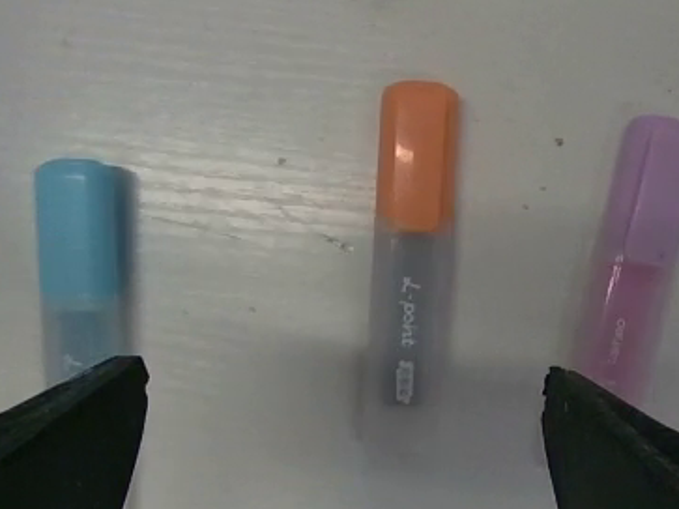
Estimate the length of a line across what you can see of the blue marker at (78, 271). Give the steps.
Real span ≈ 2.4 cm
Opposite edges: (39, 272), (121, 270)
Span in pixels = √((121 − 39)² + (272 − 270)²) = 82 px
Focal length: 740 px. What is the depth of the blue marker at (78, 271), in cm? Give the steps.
Distance from the camera = focal length × real span / span in pixels = 740 × 2.4 / 82 = 21.7 cm
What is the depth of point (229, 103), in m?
0.232
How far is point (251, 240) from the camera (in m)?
0.235
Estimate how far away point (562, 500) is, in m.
0.133
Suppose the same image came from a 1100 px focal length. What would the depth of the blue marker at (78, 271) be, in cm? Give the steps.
Distance from the camera = focal length × real span / span in pixels = 1100 × 2.4 / 82 = 32.2 cm
